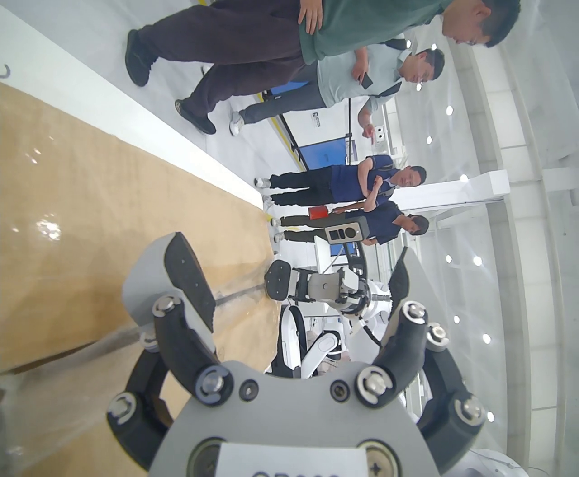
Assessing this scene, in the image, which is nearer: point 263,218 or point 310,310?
point 263,218

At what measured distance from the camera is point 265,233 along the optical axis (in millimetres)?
348

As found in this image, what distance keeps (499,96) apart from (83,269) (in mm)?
4843

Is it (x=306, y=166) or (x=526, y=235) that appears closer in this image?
(x=526, y=235)

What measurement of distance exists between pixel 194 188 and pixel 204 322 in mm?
139

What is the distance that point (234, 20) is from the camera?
0.817 metres

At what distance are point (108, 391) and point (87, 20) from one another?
4.543 ft

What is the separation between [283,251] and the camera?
2.878m

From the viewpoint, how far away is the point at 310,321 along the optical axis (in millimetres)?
3090

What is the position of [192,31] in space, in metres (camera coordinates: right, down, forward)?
(-0.431, -0.874, 0.847)

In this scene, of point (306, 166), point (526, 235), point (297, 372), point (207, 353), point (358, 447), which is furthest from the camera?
point (306, 166)

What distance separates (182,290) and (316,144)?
4303 millimetres

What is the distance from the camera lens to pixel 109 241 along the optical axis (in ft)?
0.368

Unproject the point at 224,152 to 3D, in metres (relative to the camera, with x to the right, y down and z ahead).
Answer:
(-0.570, -0.706, 1.747)

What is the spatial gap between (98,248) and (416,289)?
15.5cm

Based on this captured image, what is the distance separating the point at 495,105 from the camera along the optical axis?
301.7cm

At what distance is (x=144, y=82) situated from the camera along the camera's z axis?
1.012 m

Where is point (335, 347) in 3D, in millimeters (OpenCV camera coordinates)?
(369, 980, 1930)

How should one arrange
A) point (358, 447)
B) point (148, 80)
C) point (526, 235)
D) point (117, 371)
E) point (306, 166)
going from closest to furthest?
point (358, 447) → point (117, 371) → point (148, 80) → point (526, 235) → point (306, 166)

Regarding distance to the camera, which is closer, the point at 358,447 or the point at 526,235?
the point at 358,447

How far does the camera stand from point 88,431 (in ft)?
0.279

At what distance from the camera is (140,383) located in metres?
0.070

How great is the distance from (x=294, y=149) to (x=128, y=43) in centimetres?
328.9
